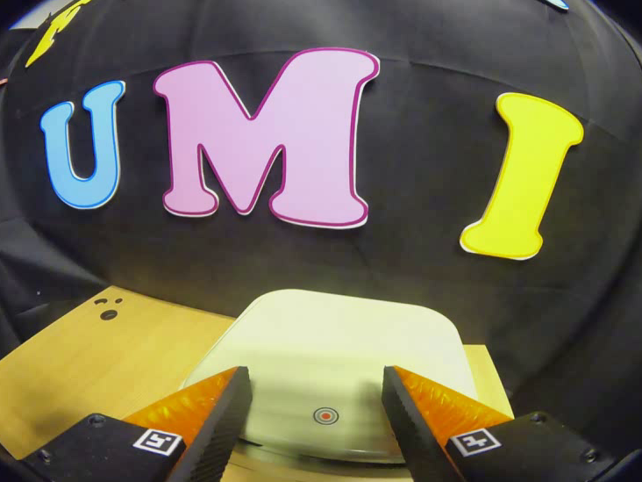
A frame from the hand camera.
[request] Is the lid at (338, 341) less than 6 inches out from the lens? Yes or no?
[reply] no
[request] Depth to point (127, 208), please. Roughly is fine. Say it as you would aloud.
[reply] nineteen inches
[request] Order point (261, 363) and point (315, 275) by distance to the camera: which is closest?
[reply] point (261, 363)
